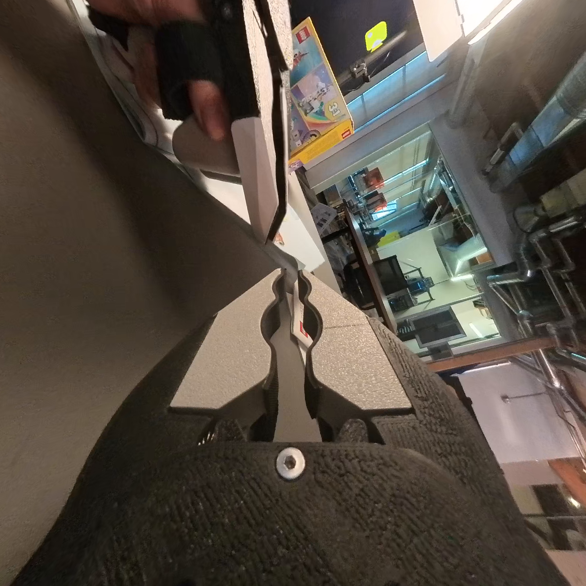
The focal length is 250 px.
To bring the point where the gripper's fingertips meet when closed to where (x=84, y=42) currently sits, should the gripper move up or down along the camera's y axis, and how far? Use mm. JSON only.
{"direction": "up", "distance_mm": 137}

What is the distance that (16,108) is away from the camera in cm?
10.2

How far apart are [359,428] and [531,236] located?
16.074 feet

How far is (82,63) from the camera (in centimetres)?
14.0

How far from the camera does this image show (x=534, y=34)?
2.698 metres

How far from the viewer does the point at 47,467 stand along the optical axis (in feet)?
0.241

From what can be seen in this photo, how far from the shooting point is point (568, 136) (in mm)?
2545

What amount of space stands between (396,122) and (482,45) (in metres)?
1.760

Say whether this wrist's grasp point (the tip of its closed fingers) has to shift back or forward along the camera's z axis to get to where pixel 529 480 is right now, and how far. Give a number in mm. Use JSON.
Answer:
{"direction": "forward", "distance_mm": 4798}

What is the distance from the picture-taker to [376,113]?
4414 mm

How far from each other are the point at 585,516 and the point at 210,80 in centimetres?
749.2

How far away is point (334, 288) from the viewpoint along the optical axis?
0.502m

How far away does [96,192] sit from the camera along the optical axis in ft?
0.392

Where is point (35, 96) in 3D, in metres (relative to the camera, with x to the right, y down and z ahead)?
(-0.116, -0.088, 0.110)

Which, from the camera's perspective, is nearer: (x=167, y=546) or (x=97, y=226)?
(x=167, y=546)

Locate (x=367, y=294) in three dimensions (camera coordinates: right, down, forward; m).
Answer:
(0.861, 0.019, 2.837)

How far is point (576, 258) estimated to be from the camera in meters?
3.351

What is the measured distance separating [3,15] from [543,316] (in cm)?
576.8

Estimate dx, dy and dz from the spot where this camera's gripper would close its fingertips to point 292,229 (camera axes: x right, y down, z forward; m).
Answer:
(0.000, -0.062, 0.141)

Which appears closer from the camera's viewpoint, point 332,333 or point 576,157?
point 332,333

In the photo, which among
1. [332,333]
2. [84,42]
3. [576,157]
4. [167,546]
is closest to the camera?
[167,546]

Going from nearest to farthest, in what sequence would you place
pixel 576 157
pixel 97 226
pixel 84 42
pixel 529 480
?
1. pixel 97 226
2. pixel 84 42
3. pixel 576 157
4. pixel 529 480

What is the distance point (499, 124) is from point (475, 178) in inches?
29.68

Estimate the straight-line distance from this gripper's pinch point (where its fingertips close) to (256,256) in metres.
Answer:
0.100

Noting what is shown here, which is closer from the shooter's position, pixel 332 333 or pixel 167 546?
pixel 167 546

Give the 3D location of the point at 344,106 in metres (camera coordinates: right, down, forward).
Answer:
(0.084, -0.302, 0.397)

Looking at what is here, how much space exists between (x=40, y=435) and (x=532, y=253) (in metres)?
5.345
